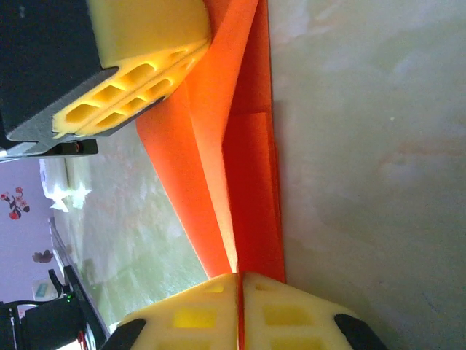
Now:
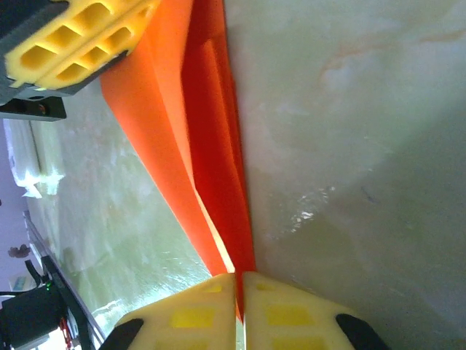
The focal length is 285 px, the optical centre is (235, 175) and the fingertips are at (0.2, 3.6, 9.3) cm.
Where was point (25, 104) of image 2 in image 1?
[62, 146]
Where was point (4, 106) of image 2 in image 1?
[44, 154]
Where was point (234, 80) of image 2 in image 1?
[278, 150]
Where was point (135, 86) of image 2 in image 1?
[169, 128]
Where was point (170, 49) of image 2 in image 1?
[210, 103]
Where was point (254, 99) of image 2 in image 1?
[299, 173]
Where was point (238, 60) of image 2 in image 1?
[284, 132]
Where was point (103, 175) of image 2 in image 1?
[132, 206]
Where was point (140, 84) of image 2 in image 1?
[175, 127]
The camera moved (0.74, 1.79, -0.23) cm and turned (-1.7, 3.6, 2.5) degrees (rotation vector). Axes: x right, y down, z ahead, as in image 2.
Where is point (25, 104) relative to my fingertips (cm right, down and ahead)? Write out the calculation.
Same point in image 1: (62, 146)
Lens distortion: small
Without the rotation = (62, 146) rotated by (1.7, -3.6, -2.5) degrees = (35, 144)
Shift in y = 144 - 104 = 40 px
Pixels from centre = 144 - 175 = -31 px
Depth = (focal length * move down - pixels from centre * move ahead) / shift = (285 * 1.79 - (-31) * (-0.23)) / 40 = (510.15 - 7.13) / 40 = 503.02 / 40 = 12.6 cm
Right of the camera = (x - centre x) * depth / focal length = (25 - 235) * 12.6 / 285 = -9.3 cm
Down from the camera = (y - centre y) * depth / focal length = (104 - 175) * 12.6 / 285 = -3.1 cm
Offset = (right, down, depth) - fingertips = (-9.3, -3.1, 12.6) - (0.2, 3.6, 9.3) = (-9.5, -6.7, 3.3) cm
Would closing now pinch that exact spot? no
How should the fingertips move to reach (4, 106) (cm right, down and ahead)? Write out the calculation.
Same point in image 1: (44, 154)
Lens distortion: small
Without the rotation = (44, 154) rotated by (1.7, -3.6, -2.5) degrees = (15, 153)
Shift in y = 153 - 106 = 47 px
Pixels from centre = 153 - 175 = -22 px
Depth = (focal length * move down - pixels from centre * move ahead) / shift = (285 * 1.79 - (-22) * (-0.23)) / 47 = (510.15 - 5.06) / 47 = 505.09 / 47 = 10.7 cm
Right of the camera = (x - centre x) * depth / focal length = (4 - 235) * 10.7 / 285 = -8.7 cm
Down from the camera = (y - centre y) * depth / focal length = (106 - 175) * 10.7 / 285 = -2.6 cm
Offset = (right, down, depth) - fingertips = (-8.7, -2.6, 10.7) - (0.2, 3.6, 9.3) = (-8.9, -6.2, 1.4) cm
Would closing now pinch that exact spot? no
